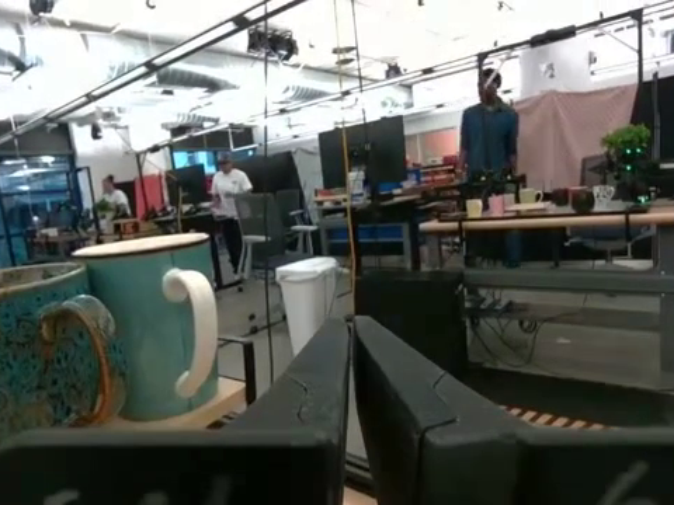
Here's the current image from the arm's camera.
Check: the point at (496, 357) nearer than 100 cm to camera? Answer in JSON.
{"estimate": false}
